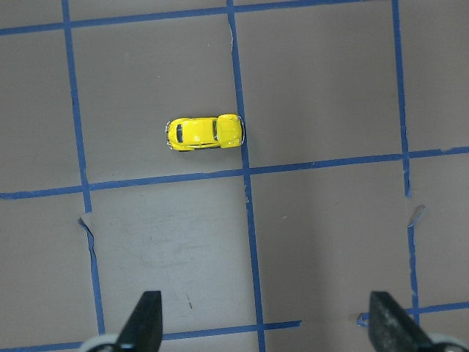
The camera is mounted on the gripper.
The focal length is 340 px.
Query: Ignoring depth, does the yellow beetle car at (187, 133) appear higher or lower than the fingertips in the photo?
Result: higher
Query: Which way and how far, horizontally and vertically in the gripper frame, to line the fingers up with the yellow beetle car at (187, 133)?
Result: left: 7.9cm, then up: 8.4cm
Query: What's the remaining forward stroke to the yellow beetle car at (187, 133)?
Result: 31.2cm
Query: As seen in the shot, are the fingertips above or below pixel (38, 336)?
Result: above
